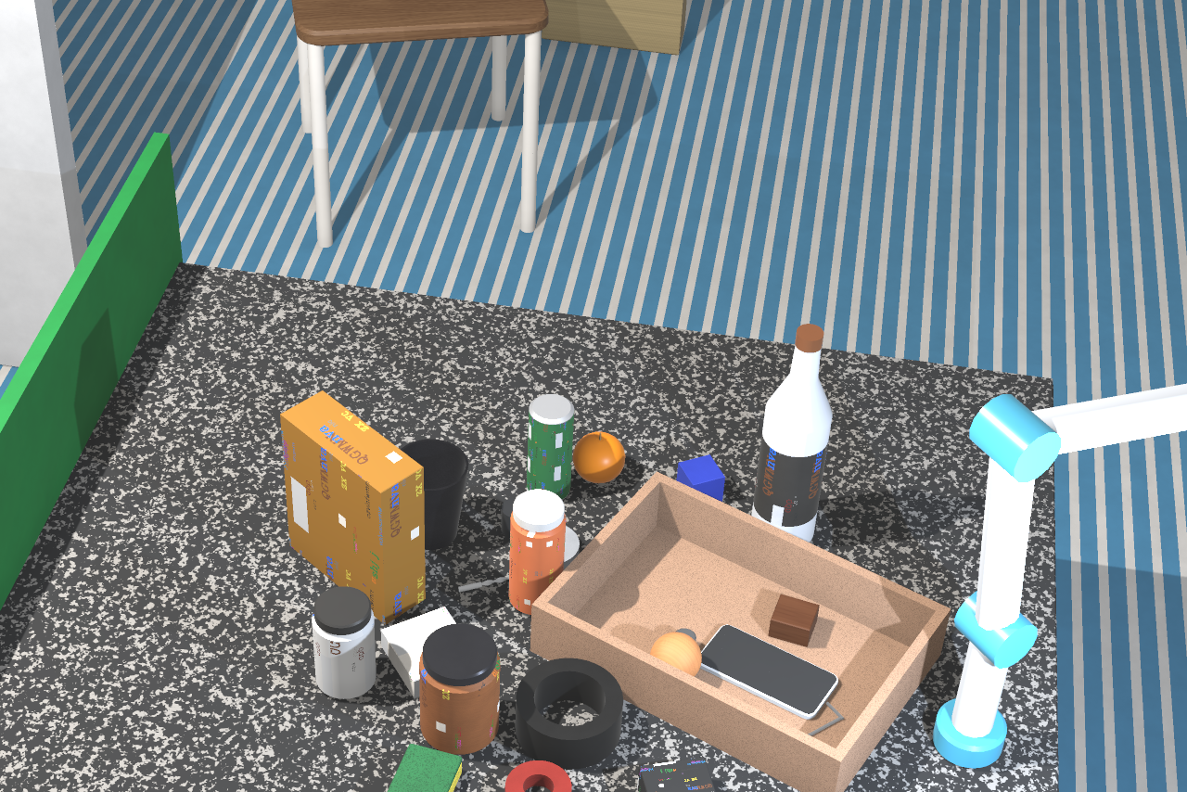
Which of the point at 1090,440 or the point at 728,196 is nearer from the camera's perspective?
the point at 1090,440

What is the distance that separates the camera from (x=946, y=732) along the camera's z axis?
2.210 meters

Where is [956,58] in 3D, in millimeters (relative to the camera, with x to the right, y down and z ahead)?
(775, -720, 4454)

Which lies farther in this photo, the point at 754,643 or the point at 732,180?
the point at 732,180

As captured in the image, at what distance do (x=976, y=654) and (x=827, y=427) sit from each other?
0.339 meters

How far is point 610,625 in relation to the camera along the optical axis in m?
2.348

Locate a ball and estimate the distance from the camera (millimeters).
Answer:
(678,652), 2250 millimeters

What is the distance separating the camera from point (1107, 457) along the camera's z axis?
3.510 meters

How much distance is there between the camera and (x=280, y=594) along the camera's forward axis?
236.7cm

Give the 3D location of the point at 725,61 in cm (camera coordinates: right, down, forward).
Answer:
(27.9, -70.6, 440.5)

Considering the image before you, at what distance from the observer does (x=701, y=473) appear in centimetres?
248.7

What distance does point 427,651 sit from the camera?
7.043 feet

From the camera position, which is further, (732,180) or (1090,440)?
(732,180)

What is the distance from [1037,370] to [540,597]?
1653 millimetres

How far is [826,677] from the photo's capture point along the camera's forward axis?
2.292 metres

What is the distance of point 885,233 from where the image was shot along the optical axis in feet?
13.012

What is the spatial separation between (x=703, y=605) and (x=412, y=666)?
1.142 feet

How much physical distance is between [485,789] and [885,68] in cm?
260.4
